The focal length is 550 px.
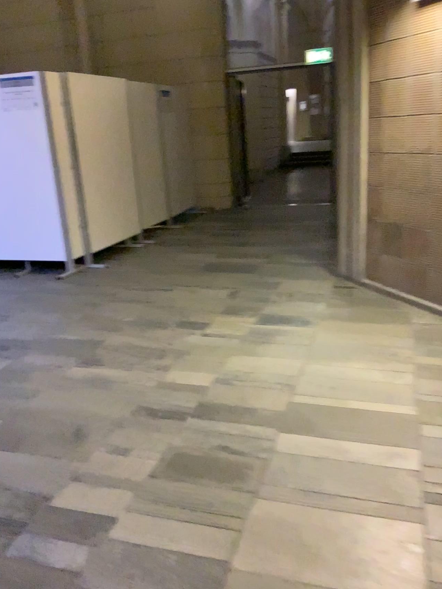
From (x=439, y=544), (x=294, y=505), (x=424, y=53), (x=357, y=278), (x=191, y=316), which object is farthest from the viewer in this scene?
(x=357, y=278)

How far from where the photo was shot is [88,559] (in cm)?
184

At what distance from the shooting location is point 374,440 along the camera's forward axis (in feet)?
7.87

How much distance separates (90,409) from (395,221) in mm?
2614

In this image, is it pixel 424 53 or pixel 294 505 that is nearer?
pixel 294 505

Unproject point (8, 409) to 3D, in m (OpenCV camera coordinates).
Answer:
(-1.11, 0.60, 2.89)

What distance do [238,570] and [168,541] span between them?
0.27 metres

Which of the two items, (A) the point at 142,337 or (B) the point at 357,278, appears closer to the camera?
(A) the point at 142,337

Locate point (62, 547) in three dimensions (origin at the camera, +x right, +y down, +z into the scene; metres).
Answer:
(-0.54, 0.86, 1.90)

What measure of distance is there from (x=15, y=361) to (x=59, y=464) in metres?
1.36

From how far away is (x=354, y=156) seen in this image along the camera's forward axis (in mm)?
4336

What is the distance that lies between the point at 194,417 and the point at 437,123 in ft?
8.06

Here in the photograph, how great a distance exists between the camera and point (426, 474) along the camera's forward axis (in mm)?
2157

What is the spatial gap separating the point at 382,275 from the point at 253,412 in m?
2.14

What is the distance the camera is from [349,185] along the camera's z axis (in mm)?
4471

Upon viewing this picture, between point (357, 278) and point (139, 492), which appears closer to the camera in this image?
point (139, 492)

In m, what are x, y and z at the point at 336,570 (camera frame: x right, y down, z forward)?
(0.36, 0.85, 1.73)

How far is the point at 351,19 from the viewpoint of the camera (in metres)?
4.18

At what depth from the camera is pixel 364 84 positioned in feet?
13.5

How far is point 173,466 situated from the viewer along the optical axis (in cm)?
230

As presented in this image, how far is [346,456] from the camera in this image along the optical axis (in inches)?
90.6

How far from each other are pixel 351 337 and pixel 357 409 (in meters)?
0.95

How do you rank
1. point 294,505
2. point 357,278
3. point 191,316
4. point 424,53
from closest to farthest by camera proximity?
1. point 294,505
2. point 424,53
3. point 191,316
4. point 357,278
